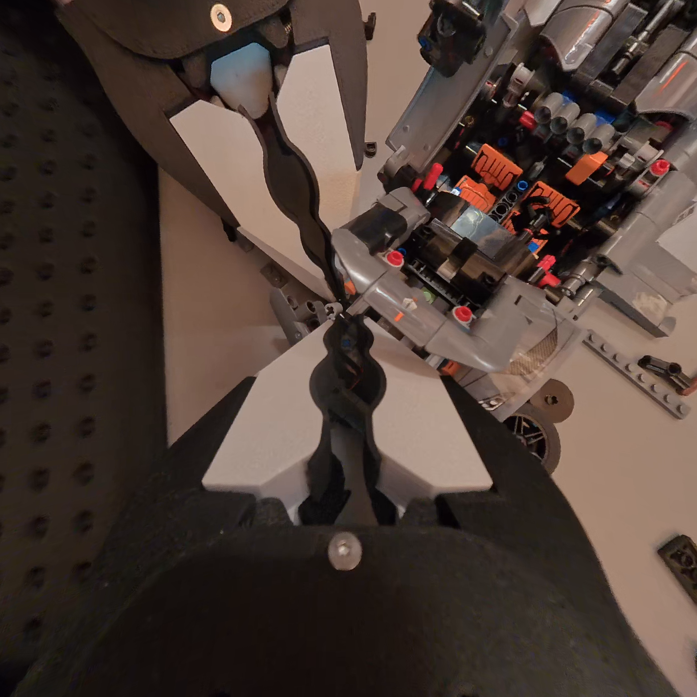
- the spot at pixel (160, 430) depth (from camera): 0.163 metres
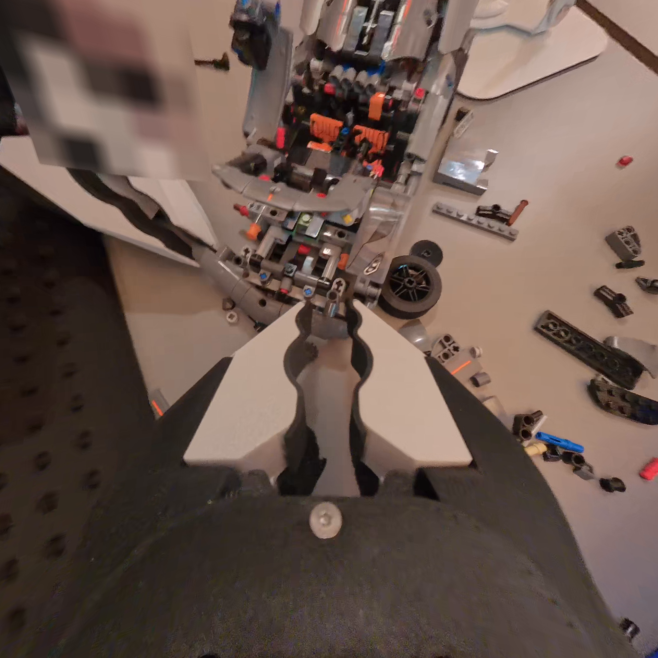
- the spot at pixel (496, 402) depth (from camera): 0.166 metres
